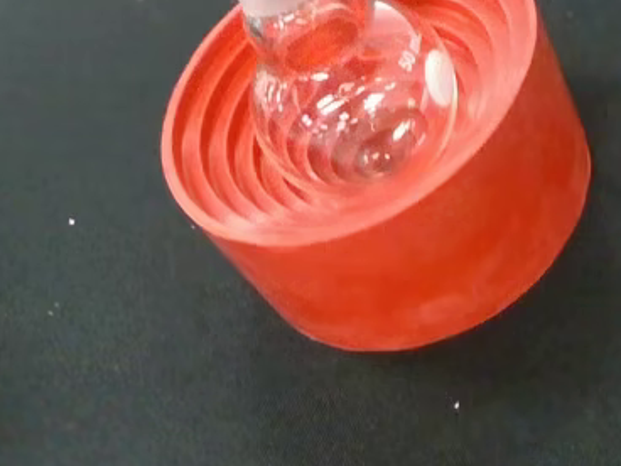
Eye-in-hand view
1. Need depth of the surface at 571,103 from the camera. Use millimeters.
That's 251 millimeters.
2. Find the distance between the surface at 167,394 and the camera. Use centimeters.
27 centimeters.
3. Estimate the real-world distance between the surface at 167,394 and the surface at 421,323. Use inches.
Approximately 3 inches.
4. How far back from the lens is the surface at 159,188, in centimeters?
Roughly 32 centimeters from the viewpoint.
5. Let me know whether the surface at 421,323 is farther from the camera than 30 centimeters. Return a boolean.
False
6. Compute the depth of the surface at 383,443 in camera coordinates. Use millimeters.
That's 237 millimeters.
